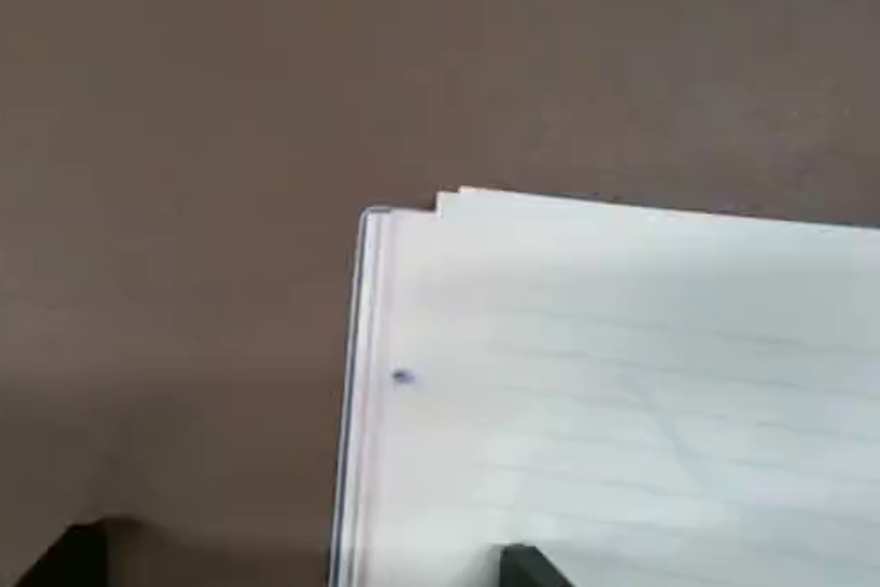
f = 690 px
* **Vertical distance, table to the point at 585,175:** 0.0 inches
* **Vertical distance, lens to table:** 5.7 inches
